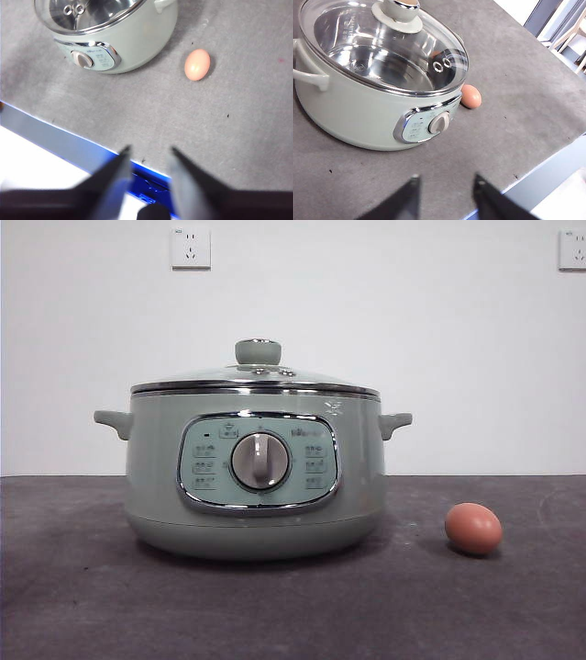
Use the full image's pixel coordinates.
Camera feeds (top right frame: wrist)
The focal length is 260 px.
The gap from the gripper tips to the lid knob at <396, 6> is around 27.0 cm.
